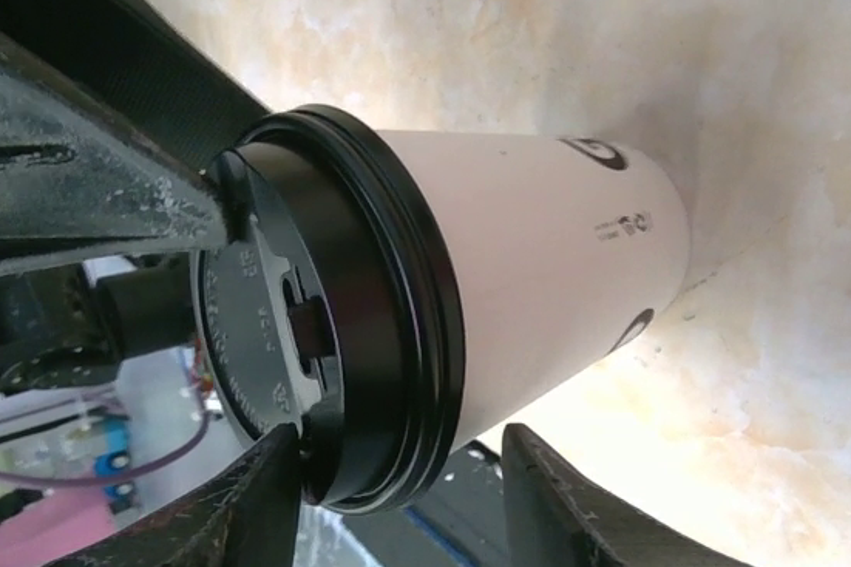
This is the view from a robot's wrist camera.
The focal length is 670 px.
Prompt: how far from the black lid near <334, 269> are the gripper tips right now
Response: 51 mm

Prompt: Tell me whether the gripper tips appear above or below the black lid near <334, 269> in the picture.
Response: below

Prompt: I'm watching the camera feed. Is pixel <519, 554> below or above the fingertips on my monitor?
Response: below

